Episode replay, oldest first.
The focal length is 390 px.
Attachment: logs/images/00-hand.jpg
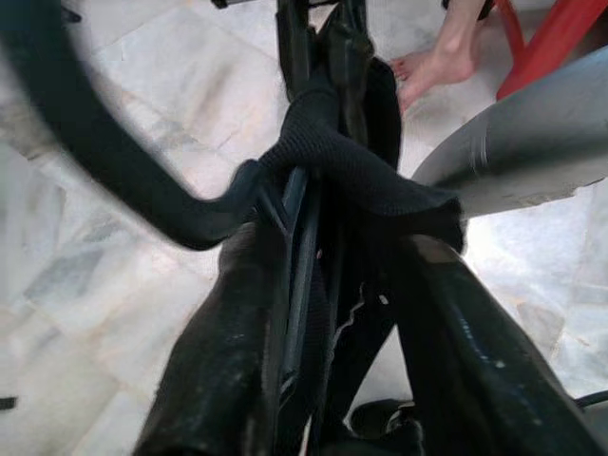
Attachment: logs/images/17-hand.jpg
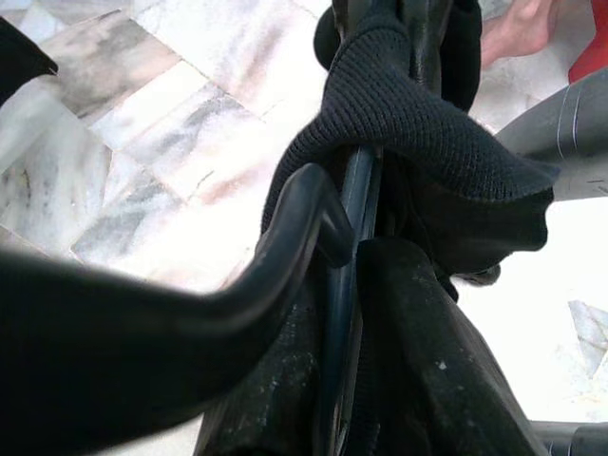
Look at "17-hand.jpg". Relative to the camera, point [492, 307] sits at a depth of 80.4 centimetres.
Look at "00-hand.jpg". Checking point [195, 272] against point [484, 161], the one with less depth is point [484, 161].
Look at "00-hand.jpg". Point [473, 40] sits 84.6 centimetres from the camera.
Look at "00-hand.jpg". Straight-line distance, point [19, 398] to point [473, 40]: 126.8 centimetres.
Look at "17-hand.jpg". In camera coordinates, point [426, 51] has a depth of 11.1 centimetres.
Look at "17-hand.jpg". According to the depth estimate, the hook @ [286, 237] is 6.9 centimetres from the camera.
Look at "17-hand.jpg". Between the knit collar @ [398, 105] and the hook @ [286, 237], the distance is 3.9 centimetres.
